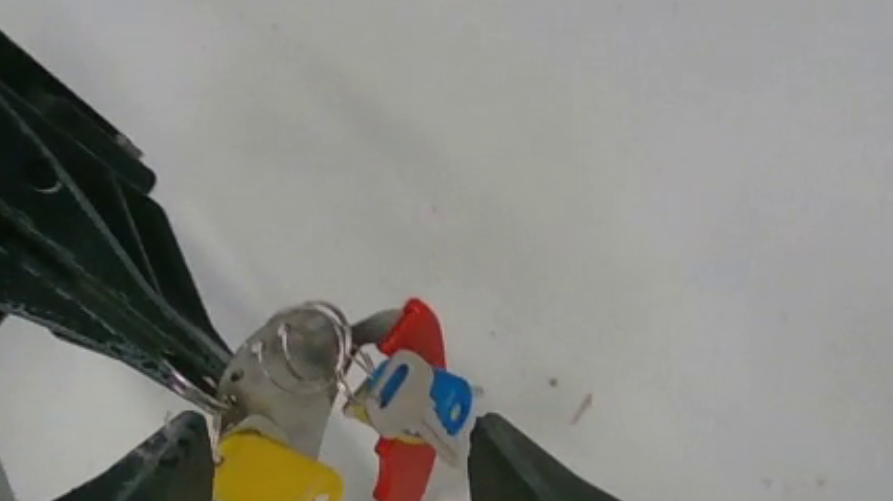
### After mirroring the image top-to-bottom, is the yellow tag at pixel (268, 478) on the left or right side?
left

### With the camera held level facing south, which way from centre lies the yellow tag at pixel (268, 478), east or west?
east

